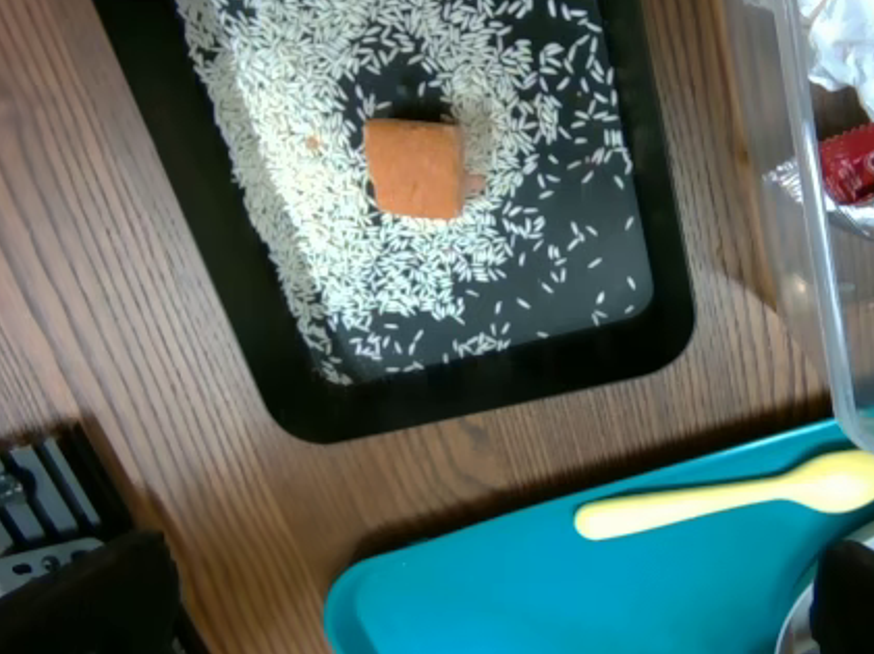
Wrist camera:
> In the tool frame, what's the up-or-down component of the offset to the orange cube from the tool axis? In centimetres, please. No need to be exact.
up: 2 cm
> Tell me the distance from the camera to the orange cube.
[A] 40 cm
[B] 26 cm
B
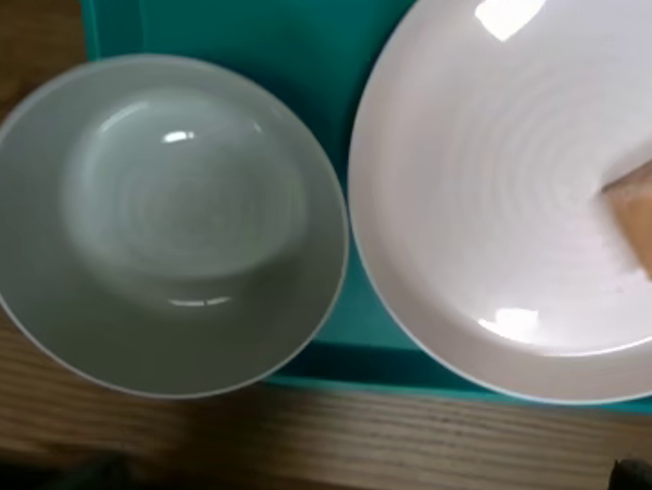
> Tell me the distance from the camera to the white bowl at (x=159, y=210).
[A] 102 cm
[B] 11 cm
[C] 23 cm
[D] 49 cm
C
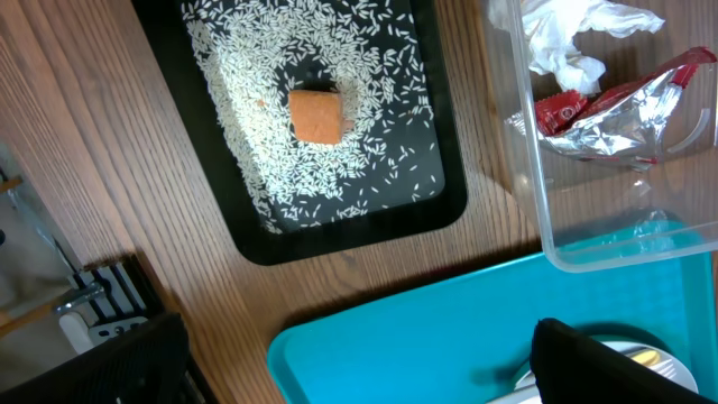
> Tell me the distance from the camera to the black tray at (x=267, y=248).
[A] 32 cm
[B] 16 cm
A
